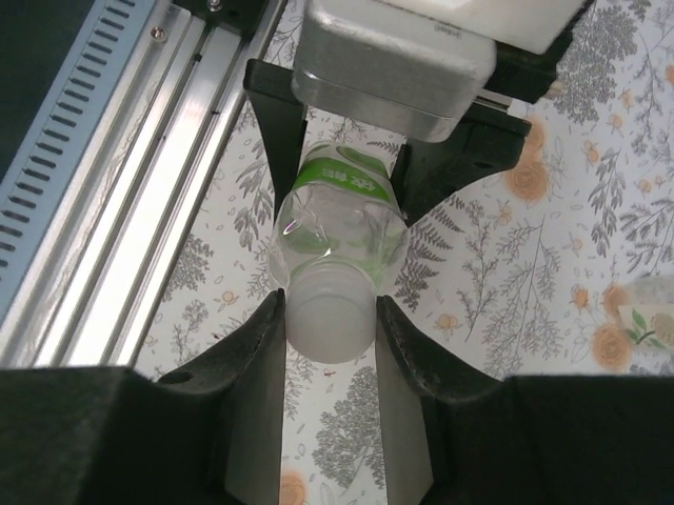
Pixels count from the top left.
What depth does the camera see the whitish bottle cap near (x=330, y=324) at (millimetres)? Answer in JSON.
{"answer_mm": 140}
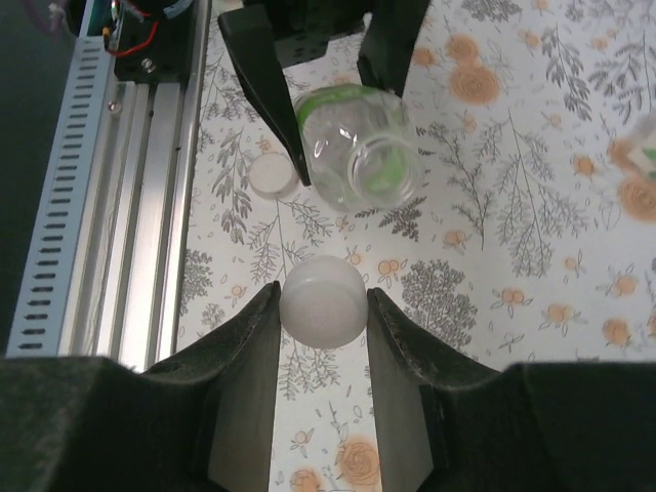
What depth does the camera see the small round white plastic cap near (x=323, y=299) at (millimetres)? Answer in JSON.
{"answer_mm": 135}
